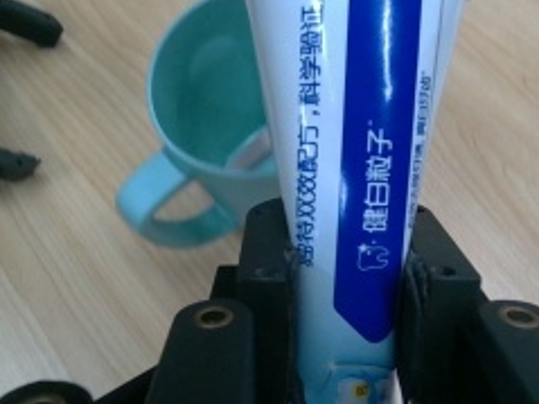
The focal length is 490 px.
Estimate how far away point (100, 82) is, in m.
0.307
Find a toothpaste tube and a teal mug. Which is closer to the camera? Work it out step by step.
Toothpaste tube: at (355, 1), depth ~ 6.8 cm
Teal mug: at (204, 100), depth ~ 22.1 cm
Depths: 6.8 < 22.1
Closer: toothpaste tube
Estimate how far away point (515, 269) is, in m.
0.246
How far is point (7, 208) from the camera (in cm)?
28.2
